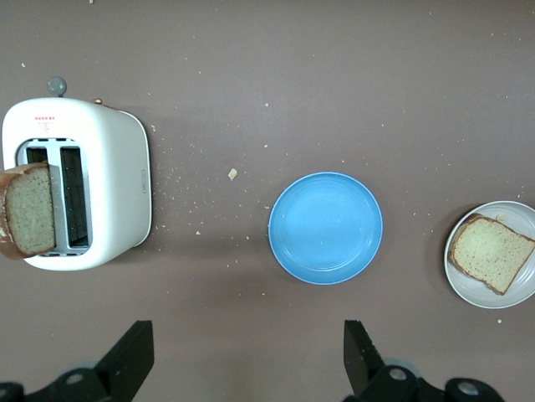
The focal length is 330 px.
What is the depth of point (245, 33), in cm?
53.7
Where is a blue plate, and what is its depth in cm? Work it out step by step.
Location: (326, 219)
Edge pixels: (268, 228), (382, 228)
Size in the image = 382 - 268 = 114 px
Real size: about 19.9 cm
Distance from the camera = focal length * real size / size in the image = 330 * 19.9 / 114 = 57.6 cm
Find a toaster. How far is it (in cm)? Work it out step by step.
Location: (94, 144)
Edge pixels: (66, 98), (94, 266)
Size in the image = sqrt((94 - 66)^2 + (266 - 98)^2) = 170 px
Real size: about 21.4 cm
Distance from the camera = focal length * real size / size in the image = 330 * 21.4 / 170 = 41.5 cm
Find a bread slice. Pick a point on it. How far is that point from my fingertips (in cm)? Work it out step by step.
Where the fingertips would meet: pixel (249, 327), depth: about 16.4 cm
Bread slice: pixel (489, 251), depth: about 57.6 cm
Ahead = object depth - fingertip depth = 57.6 - 16.4 = 41.2 cm
Right of the fingertips: about 40.4 cm
Down from the fingertips: about 2.2 cm
Total distance = sqrt(ahead^2 + right^2 + down^2) = sqrt(41.2^2 + 40.4^2 + 2.2^2) = 57.7 cm
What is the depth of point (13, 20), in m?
0.526
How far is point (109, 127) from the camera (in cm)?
42.4
